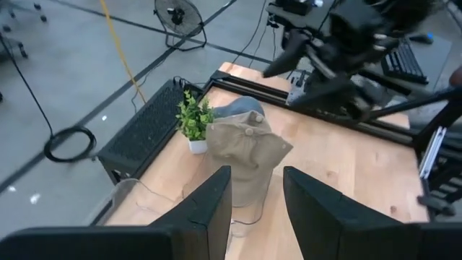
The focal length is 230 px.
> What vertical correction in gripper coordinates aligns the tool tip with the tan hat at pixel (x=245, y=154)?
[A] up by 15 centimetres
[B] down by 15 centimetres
B
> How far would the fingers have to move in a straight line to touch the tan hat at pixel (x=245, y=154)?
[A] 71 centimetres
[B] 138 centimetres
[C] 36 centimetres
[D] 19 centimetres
C
